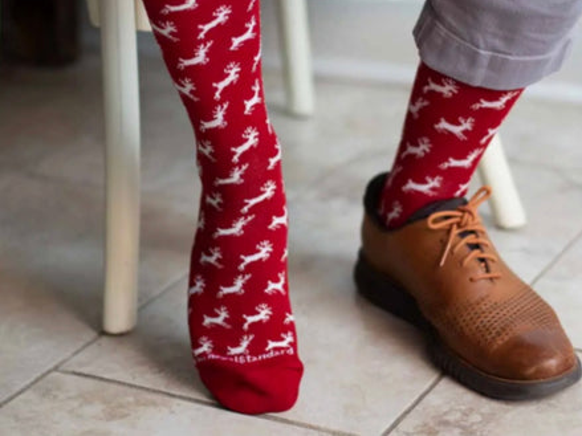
> what is distance of the brown leather shoe to the camera
Measure in metres. Tell me briefly.
The brown leather shoe sits 1.83 metres from the camera.
> distance from camera to the red sock at x=226, y=159? Measure in metres. Answer in a sentence.
Along the camera's viewing axis, the red sock at x=226, y=159 is 1.70 metres out.
> From this vantage point, how far off is the shoe sole at x=442, y=353? Measure in metres. Answer in a sentence.
The estimated depth of the shoe sole at x=442, y=353 from the camera is 1.83 metres.
> What distance separates the chair leg at x=121, y=145 from the camera? Measure in metres. Tell me briefly.
The depth of the chair leg at x=121, y=145 is 1.88 metres.
> The point at x=41, y=155 is how far from the camera? Measure in metres. Answer in a sentence.
Looking through the camera, the point at x=41, y=155 is about 2.46 metres away.
> What's the camera depth reading for the point at x=434, y=265? Measure in metres. Answer in a sentence.
In this image, the depth of the point at x=434, y=265 is roughly 1.86 metres.
> How far apart are the shoe sole at x=442, y=353 and the chair leg at x=121, y=145 in real space, point to point? Measure in metres. Answer in a sentence.
The real-world distance between the shoe sole at x=442, y=353 and the chair leg at x=121, y=145 is approximately 0.37 metres.
